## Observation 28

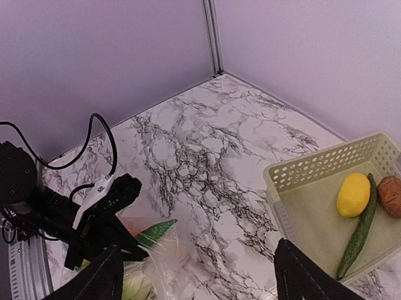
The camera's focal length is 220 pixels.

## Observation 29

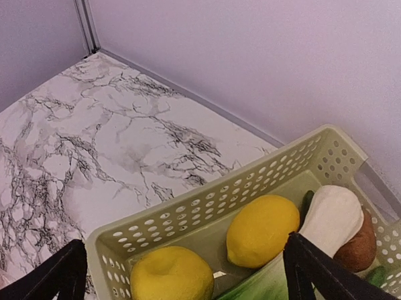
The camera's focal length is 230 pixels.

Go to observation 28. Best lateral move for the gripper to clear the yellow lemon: left.
